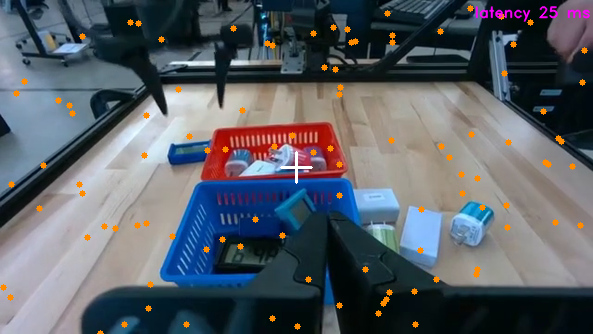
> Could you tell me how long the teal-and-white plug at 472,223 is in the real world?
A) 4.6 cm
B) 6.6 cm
A
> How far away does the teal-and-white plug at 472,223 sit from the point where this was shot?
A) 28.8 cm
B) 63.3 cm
A
